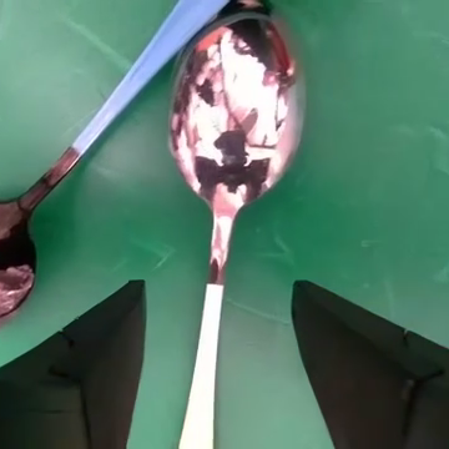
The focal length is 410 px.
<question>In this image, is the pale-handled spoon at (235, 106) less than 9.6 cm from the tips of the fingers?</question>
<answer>yes</answer>
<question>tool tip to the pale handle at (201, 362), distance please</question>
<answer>The fingertips are 2.4 cm from the pale handle at (201, 362).</answer>
